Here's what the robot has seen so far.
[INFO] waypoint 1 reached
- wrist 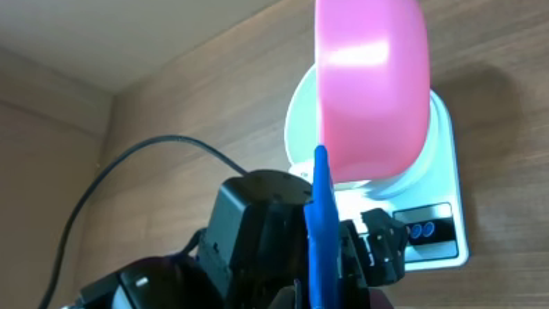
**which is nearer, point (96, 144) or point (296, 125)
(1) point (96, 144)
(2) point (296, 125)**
2

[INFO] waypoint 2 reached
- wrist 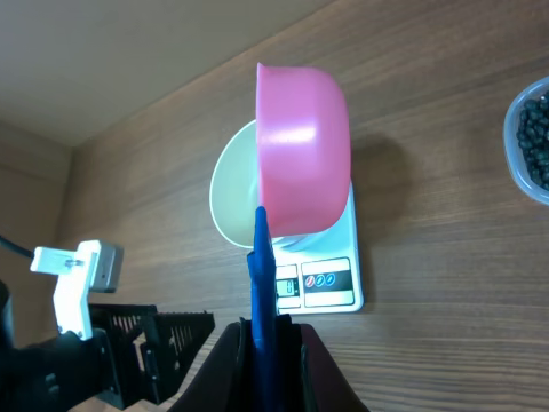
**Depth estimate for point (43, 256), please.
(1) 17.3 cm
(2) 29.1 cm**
2

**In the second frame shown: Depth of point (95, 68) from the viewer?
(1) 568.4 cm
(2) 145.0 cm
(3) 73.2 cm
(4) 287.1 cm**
3

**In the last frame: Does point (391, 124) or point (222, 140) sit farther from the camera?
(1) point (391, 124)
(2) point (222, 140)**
2

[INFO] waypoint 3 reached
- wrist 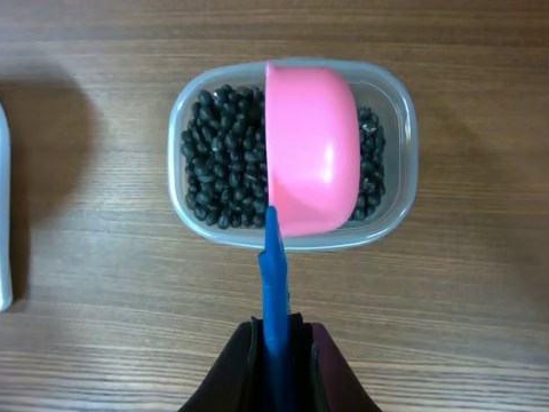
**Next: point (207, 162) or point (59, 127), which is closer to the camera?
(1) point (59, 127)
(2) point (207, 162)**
2

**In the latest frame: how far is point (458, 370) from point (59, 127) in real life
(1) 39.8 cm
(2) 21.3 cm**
1

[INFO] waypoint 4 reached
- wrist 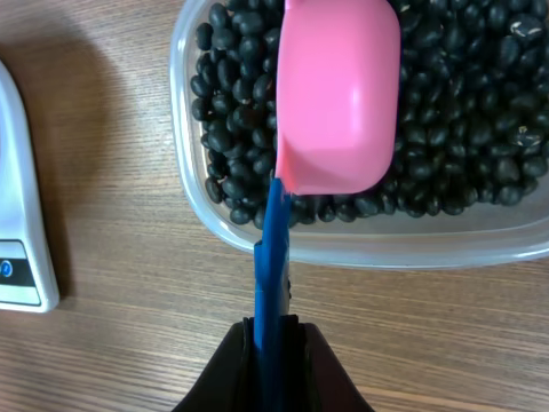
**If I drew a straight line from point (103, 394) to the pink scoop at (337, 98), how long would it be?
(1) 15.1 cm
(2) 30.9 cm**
2

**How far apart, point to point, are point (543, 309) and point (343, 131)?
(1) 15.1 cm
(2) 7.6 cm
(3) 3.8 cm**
1

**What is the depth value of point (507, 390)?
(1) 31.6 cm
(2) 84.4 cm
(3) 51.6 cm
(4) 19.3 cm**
4

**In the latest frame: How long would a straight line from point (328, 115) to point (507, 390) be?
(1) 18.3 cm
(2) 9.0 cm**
1

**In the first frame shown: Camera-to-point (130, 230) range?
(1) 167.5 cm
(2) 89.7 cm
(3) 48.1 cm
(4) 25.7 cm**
2

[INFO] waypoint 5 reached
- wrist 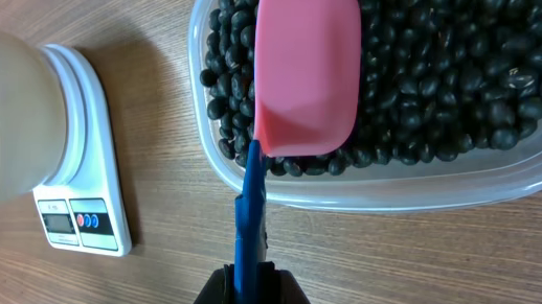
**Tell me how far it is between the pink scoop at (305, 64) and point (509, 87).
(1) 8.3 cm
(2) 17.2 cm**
1

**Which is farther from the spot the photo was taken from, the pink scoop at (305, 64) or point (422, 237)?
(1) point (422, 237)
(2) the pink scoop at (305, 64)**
1

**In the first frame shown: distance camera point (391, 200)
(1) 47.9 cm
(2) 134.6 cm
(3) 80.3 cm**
1

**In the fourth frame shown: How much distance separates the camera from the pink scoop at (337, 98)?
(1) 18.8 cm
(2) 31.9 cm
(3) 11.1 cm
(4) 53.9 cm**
3

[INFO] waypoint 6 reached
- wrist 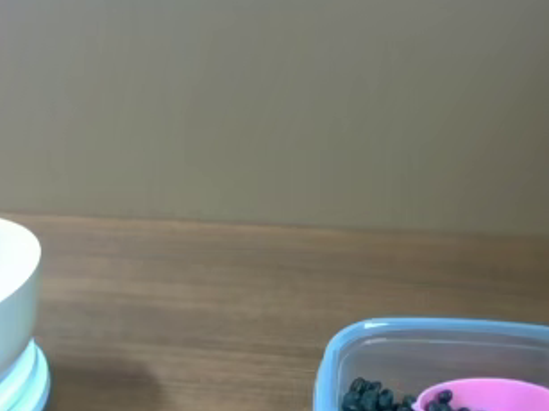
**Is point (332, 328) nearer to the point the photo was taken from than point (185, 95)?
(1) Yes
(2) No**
1

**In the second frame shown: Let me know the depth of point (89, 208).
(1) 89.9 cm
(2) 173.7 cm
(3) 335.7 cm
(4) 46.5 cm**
1

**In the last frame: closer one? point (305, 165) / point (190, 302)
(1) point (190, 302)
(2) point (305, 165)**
1

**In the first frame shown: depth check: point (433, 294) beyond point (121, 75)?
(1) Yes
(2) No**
2

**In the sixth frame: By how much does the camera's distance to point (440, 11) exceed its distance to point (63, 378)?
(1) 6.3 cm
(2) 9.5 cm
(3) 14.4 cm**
3

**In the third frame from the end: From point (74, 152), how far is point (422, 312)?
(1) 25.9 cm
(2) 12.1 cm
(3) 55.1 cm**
1

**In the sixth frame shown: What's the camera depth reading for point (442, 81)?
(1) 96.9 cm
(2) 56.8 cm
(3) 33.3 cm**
2

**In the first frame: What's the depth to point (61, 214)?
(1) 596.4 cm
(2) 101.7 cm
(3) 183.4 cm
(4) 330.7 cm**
2

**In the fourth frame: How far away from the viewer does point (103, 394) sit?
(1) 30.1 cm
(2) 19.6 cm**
1

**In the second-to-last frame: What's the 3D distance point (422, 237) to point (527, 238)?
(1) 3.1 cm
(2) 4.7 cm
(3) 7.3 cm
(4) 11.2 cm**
2

